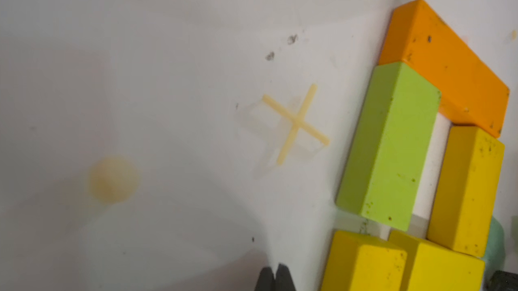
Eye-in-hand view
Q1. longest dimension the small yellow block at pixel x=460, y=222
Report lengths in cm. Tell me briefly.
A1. The actual length of the small yellow block at pixel x=460, y=222 is close to 5.8 cm.

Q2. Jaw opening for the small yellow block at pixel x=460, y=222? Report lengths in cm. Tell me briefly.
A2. The small yellow block at pixel x=460, y=222 has a width of 3.2 cm.

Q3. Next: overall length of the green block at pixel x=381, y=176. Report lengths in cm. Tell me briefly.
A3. Lengthwise, the green block at pixel x=381, y=176 comes in at around 6.0 cm.

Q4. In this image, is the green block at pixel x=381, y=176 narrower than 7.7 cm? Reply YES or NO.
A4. YES

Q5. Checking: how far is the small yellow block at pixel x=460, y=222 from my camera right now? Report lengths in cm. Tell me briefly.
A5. In camera coordinates, the small yellow block at pixel x=460, y=222 has a depth of 13.3 cm.

